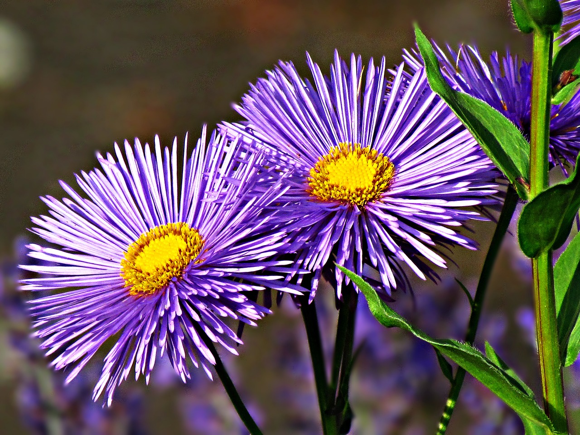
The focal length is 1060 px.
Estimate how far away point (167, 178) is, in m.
0.196
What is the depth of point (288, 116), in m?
0.186
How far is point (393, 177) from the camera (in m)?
0.182
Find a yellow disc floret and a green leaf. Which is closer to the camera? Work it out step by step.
Yellow disc floret: at (350, 174), depth ≈ 17.9 cm
Green leaf: at (482, 123), depth ≈ 15.6 cm
Compare the depths: 15.6 < 17.9
Closer to the camera: green leaf
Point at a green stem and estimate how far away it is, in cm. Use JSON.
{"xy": [348, 336], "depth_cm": 17.0}
